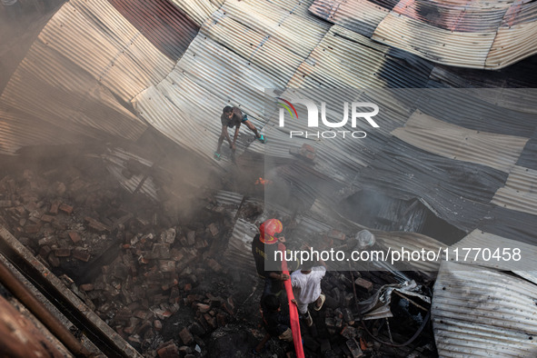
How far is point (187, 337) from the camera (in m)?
5.473
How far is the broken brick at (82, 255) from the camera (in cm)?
625.0
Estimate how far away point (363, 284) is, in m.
5.977
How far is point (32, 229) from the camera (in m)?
6.422
